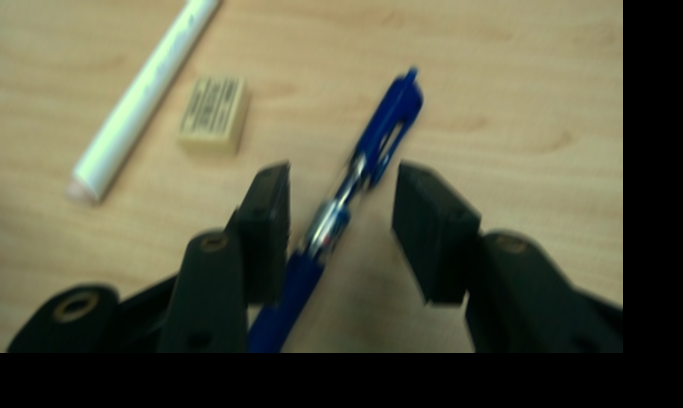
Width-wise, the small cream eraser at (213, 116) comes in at 2.4 cm.
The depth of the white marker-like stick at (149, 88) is 13.8 cm.
